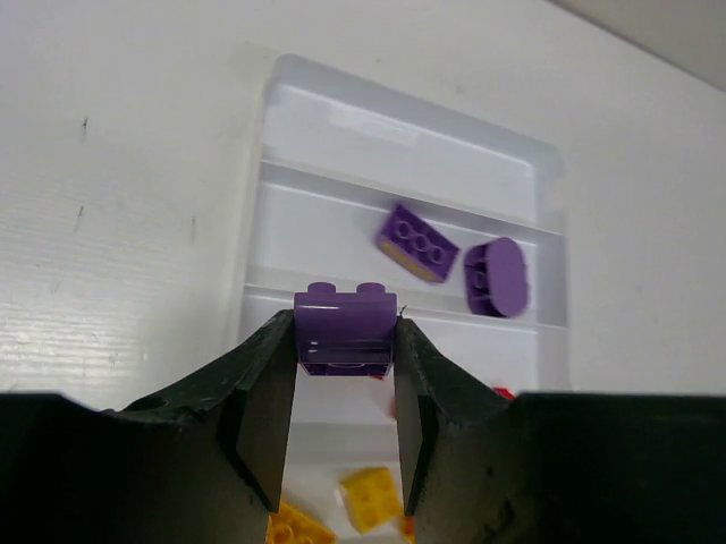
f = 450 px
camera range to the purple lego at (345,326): 0.140 meters
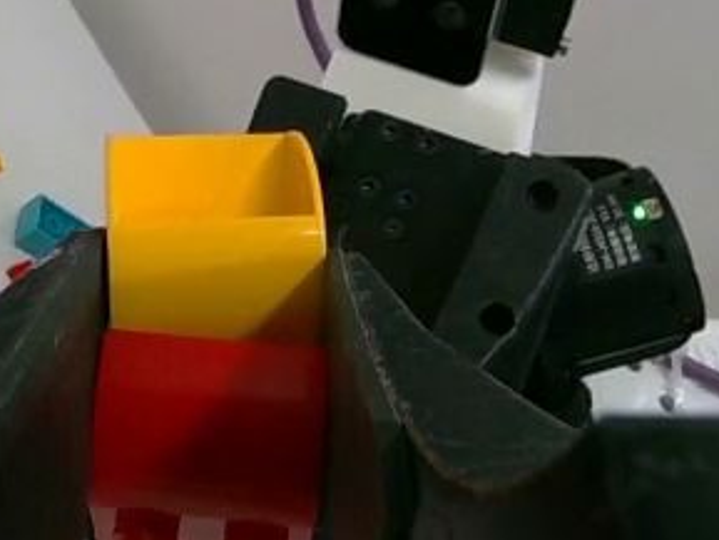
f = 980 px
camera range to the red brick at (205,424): 0.136 meters
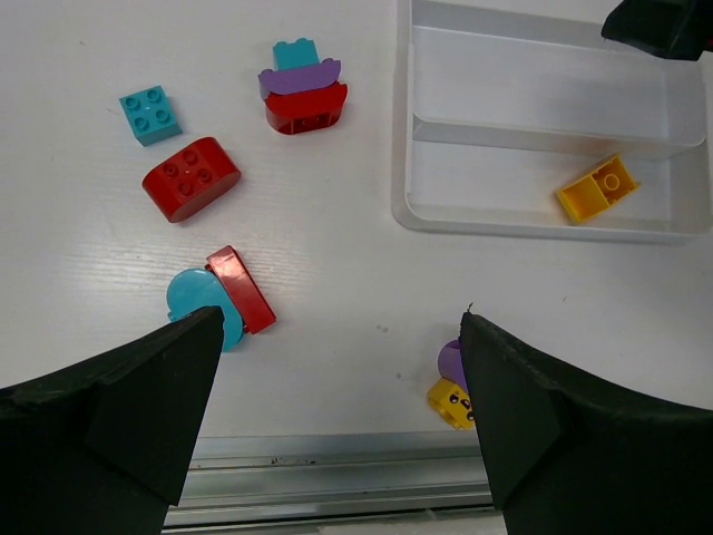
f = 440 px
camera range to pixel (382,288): 0.355 meters
